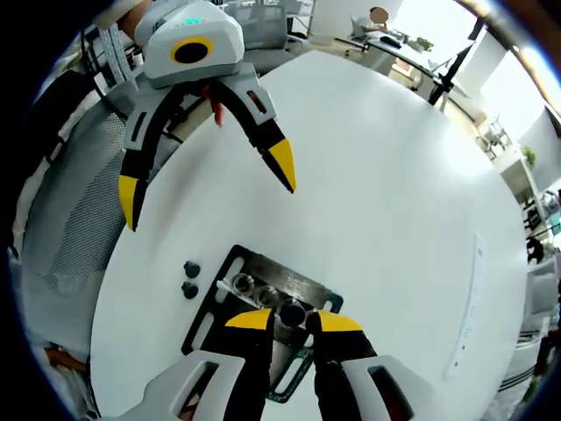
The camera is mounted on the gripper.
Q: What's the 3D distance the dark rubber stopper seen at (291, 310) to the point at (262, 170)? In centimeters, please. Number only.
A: 18.0
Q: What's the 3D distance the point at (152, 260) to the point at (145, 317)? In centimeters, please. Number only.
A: 7.8
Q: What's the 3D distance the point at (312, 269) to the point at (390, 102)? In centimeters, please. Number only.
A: 44.4
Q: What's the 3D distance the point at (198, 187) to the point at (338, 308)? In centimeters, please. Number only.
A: 22.8
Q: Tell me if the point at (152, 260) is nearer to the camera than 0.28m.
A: yep
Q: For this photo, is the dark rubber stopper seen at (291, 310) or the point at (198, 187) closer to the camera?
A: dark rubber stopper seen at (291, 310)
